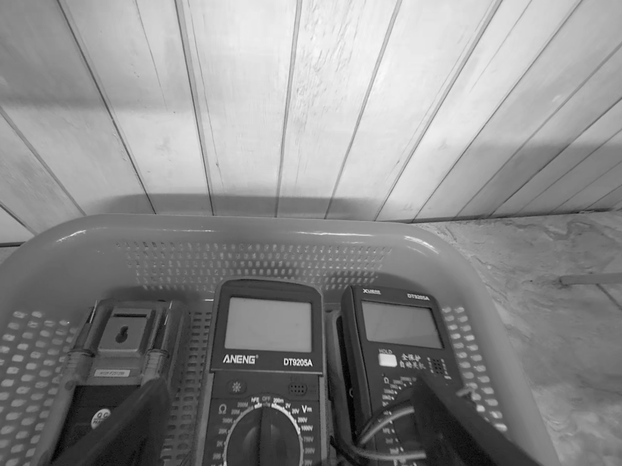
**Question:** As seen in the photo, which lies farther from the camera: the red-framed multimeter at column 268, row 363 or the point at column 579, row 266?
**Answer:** The point at column 579, row 266, it's more distant.

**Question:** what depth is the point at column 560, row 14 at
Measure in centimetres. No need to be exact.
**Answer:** It's roughly 21cm from the lens.

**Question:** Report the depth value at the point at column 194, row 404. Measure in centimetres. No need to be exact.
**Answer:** It's roughly 22cm from the lens.

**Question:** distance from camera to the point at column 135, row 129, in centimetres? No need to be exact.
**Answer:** That's 21cm.

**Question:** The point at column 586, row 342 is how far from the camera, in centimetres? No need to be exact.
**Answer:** Estimated at 34cm.

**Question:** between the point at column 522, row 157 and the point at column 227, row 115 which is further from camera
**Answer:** The point at column 522, row 157 is farther.

